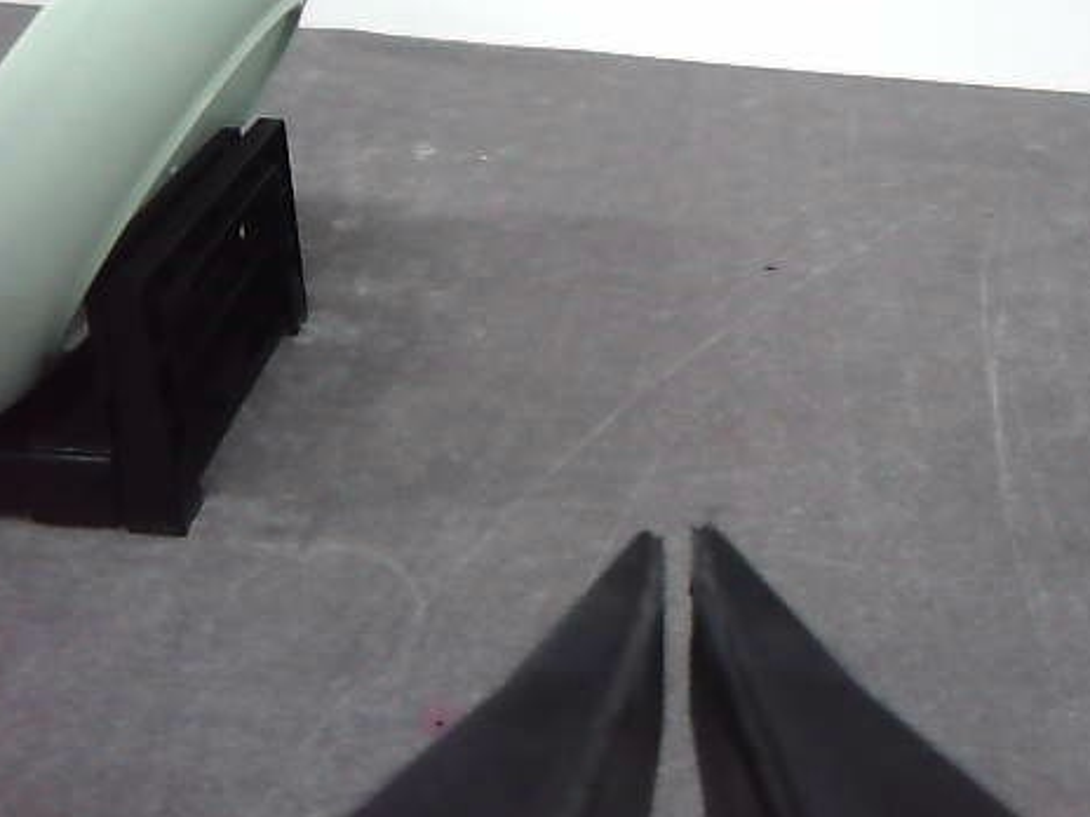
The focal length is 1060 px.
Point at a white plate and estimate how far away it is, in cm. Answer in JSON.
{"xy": [151, 55], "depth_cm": 23.1}
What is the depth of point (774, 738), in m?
0.080
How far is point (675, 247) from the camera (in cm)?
47.5
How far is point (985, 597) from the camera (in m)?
0.302
